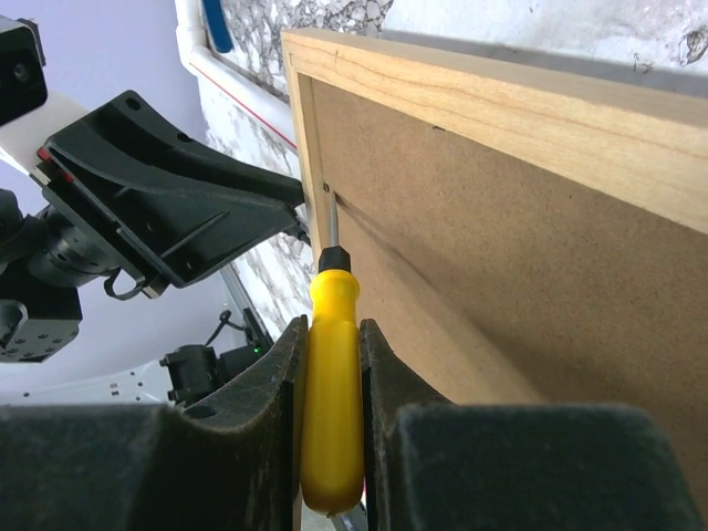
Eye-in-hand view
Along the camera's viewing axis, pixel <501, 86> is 0.096 m out.
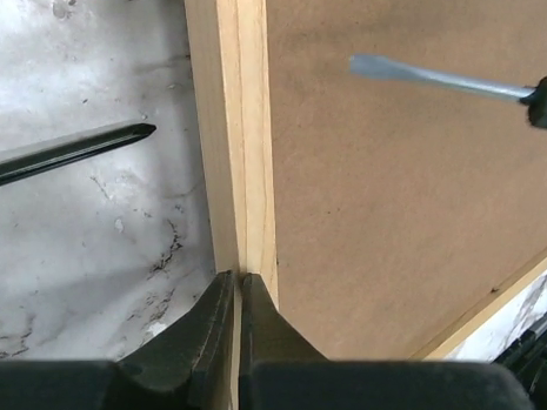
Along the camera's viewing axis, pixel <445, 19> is 0.200 m out.
